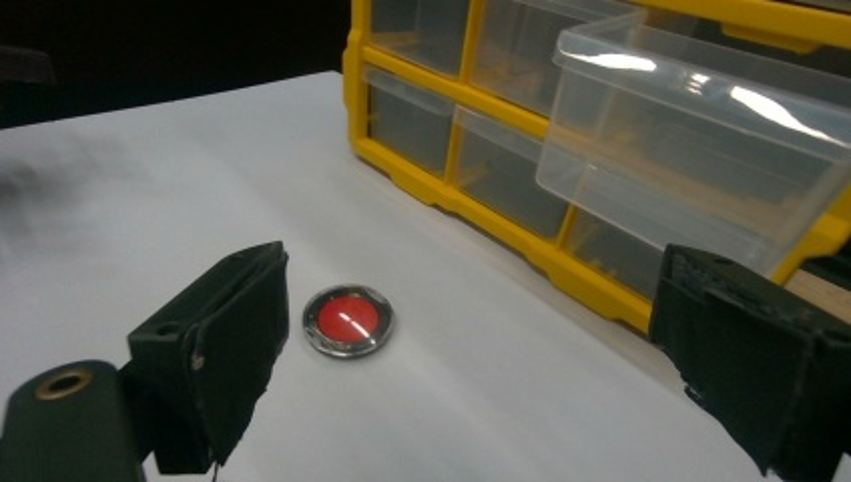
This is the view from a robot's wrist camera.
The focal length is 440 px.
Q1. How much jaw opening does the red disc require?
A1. I'd put it at 4.1 cm.

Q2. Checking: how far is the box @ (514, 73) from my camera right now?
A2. It's 31.9 cm away.

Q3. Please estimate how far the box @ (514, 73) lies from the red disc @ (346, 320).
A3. The distance is about 21.4 cm.

